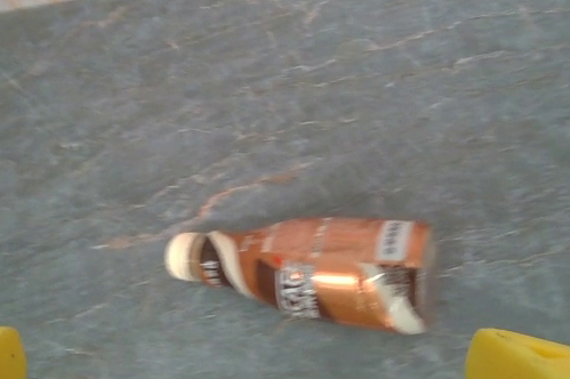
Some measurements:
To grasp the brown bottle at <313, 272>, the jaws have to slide right.
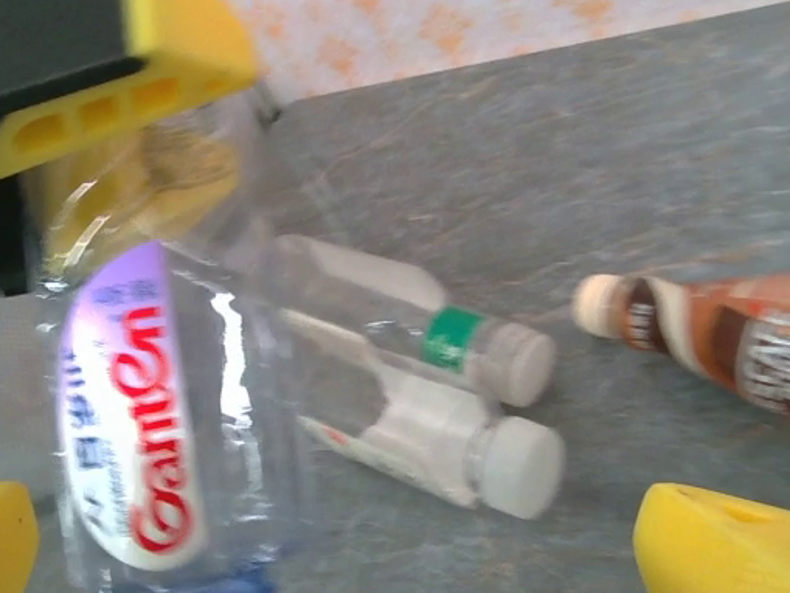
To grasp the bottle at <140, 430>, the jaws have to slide left.
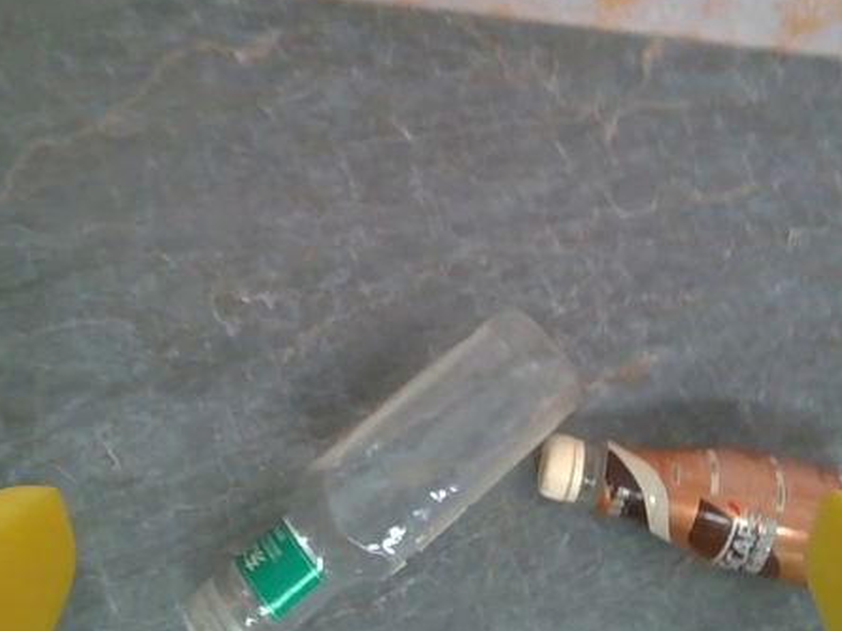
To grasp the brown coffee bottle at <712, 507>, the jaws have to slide right.
